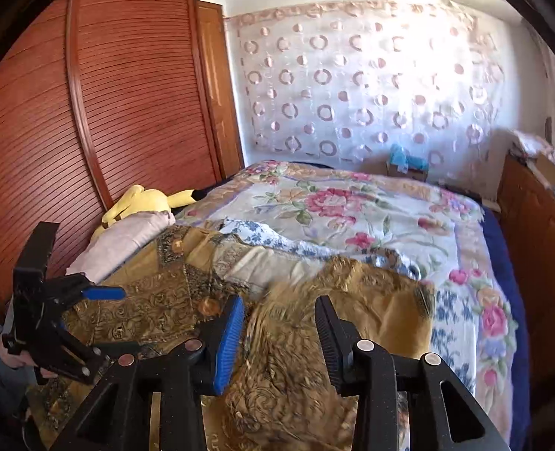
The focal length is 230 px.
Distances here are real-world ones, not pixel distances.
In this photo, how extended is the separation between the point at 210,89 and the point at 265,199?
712 mm

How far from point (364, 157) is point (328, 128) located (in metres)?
0.37

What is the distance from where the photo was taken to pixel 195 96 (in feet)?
3.36

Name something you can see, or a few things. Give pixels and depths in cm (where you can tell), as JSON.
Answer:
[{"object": "louvred wooden doors", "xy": [93, 118]}, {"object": "yellow plush toy", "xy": [145, 202], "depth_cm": 75.3}]

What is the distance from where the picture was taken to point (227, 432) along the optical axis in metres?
0.14

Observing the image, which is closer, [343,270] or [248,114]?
[343,270]

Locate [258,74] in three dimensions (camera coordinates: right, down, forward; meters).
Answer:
(-0.171, -1.332, 1.727)

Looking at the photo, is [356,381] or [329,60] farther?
[329,60]

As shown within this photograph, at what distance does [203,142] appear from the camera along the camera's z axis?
116.2 centimetres

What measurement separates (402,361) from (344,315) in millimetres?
189

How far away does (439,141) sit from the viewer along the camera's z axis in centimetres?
134.5

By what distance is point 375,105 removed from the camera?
4.829ft

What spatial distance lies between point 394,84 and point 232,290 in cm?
177.6

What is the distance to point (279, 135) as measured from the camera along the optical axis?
1.98 meters

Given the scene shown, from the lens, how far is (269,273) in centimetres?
31.3

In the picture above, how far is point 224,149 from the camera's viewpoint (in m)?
1.98

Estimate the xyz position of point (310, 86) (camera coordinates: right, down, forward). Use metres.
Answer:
(0.256, -1.123, 1.618)

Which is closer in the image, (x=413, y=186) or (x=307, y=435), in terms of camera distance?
(x=307, y=435)
